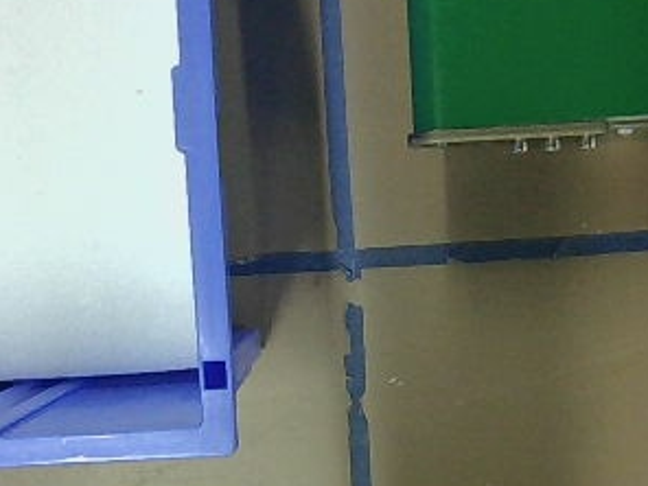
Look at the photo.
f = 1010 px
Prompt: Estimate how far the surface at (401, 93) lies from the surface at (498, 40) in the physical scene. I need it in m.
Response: About 0.079 m.

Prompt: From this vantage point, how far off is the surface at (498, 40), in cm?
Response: About 42.1 cm.

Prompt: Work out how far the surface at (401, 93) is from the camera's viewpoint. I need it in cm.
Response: About 49.2 cm.

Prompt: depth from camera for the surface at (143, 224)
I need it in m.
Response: About 0.458 m.

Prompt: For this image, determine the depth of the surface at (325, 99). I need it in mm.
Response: About 493 mm.

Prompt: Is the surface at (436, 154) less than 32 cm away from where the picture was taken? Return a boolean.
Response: False

